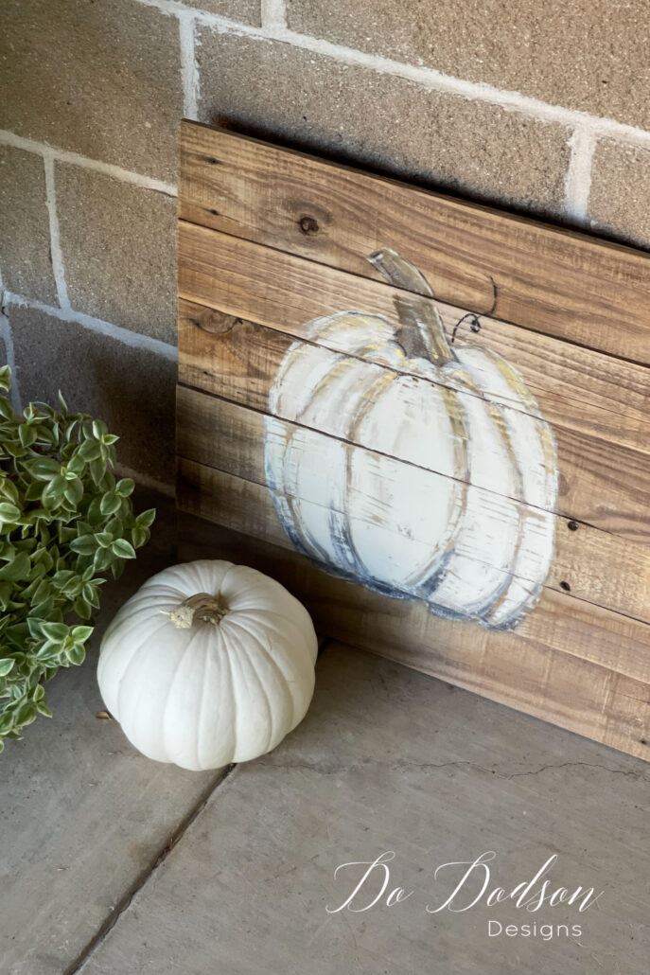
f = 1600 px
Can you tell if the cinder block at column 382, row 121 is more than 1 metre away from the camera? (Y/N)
Y.
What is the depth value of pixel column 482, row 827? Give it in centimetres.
It's about 167.6 centimetres away.
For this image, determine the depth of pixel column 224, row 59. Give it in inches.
The camera is 65.1 inches from pixel column 224, row 59.
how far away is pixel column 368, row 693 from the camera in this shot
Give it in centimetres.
Estimated at 181.3 centimetres.
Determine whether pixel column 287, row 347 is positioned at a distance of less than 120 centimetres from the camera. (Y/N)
N.
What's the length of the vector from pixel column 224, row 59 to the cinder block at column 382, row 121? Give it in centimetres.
18.6 centimetres
